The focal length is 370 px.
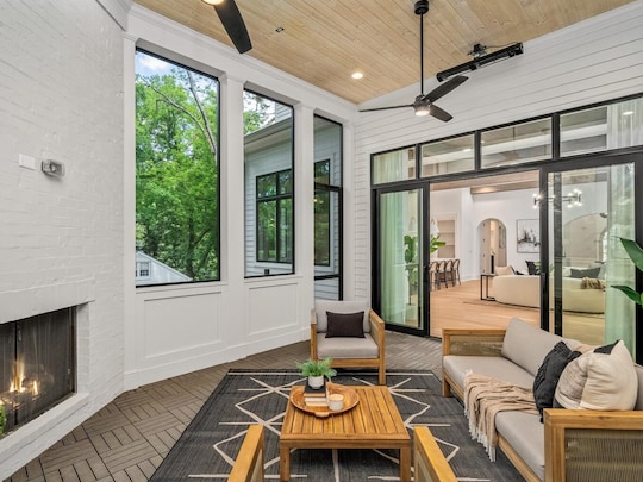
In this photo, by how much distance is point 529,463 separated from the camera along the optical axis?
1858mm

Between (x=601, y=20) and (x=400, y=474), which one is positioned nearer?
(x=400, y=474)

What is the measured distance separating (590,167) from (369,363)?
309cm

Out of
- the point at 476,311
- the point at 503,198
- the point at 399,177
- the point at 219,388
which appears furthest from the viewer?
the point at 503,198

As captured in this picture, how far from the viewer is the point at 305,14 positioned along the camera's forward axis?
3651 mm

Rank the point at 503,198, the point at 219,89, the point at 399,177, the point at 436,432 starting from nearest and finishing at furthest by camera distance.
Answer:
the point at 436,432
the point at 219,89
the point at 399,177
the point at 503,198

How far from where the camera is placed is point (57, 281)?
267 cm

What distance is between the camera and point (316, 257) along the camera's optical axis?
5833 millimetres

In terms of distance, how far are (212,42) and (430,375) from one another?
435 cm

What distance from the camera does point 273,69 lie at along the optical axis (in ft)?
15.6

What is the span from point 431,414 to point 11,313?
3084 millimetres

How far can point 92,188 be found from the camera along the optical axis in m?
3.07

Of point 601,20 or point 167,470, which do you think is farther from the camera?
point 601,20

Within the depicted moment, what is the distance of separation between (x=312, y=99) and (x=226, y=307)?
320cm

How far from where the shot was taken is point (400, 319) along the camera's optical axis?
5758 millimetres

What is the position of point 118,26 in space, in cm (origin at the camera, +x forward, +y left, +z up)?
(339, 189, 199)

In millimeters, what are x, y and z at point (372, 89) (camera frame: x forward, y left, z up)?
(5490, -747, 2248)

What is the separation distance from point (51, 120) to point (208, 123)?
189cm

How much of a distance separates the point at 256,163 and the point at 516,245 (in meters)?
9.51

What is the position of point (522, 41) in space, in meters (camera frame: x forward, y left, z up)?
(4.22, -2.27, 2.27)

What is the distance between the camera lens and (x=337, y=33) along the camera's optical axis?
3.98m

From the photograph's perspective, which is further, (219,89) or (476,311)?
(476,311)

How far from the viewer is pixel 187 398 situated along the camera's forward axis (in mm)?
3301
